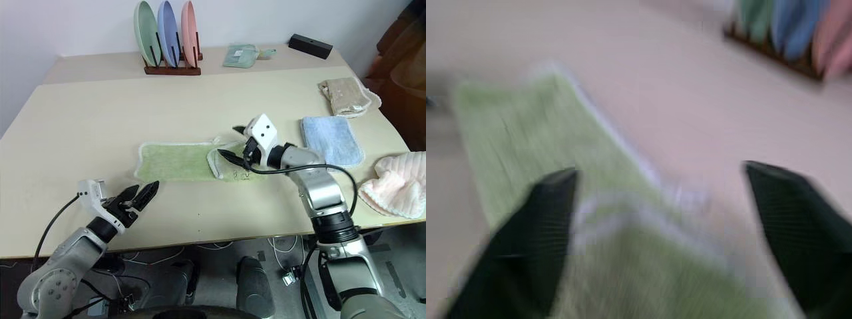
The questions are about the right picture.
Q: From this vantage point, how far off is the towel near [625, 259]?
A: 14.8 cm
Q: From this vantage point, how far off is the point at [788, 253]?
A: 7.5 cm
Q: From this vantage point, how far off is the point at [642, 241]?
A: 15.8 cm
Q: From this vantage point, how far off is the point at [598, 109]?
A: 26.5 cm
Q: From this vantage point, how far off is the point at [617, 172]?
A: 19.8 cm
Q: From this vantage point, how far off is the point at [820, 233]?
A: 6.3 cm
